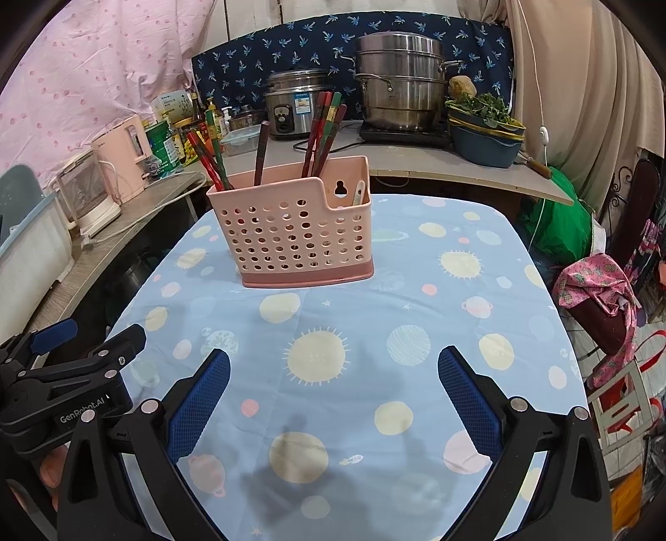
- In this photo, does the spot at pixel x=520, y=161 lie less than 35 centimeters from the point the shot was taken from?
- No.
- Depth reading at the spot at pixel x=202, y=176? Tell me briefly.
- Looks like 63.0 centimeters.
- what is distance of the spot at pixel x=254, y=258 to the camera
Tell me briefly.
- 32.4 centimeters.
